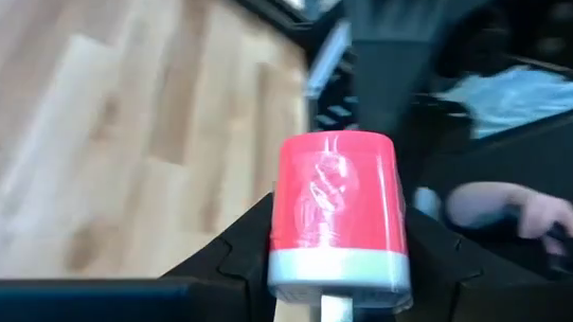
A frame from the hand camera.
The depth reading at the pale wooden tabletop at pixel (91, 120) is 12.5 in.
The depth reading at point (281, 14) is 24.1 in.
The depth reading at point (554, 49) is 6.3 in.
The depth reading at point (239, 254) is 2.7 in.
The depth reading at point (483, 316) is 2.0 in.
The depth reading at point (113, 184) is 12.1 in.
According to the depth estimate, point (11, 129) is 10.7 in from the camera.
